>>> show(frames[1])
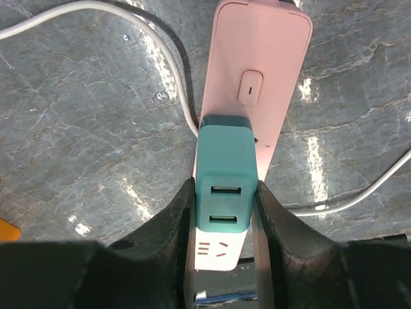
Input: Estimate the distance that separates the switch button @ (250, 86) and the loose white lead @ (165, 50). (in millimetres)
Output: 53 mm
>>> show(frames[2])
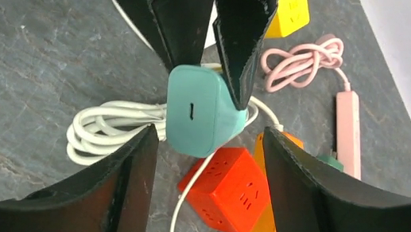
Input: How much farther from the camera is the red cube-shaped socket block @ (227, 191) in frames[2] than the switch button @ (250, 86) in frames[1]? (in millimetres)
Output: 137 mm
